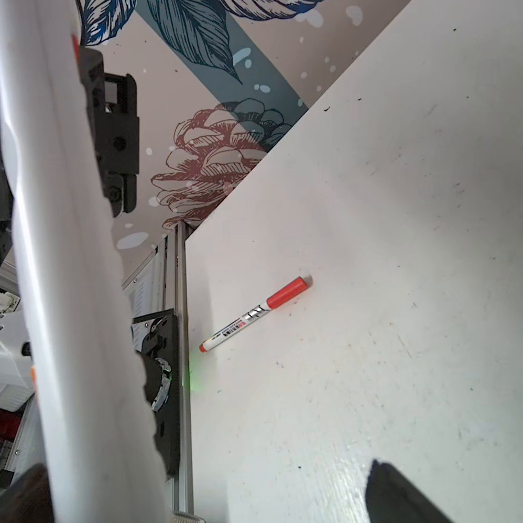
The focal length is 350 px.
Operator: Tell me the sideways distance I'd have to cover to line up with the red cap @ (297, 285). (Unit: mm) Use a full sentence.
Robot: In the left-right direction, the red cap @ (297, 285) is displaced from the claw by 79 millimetres to the right.
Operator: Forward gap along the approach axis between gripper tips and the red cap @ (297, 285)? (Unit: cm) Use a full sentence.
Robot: In the gripper's forward direction, the gap from the tips to the red cap @ (297, 285) measures 22.1 centimetres.
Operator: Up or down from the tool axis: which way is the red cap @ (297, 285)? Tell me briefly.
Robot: The gripper should go down.
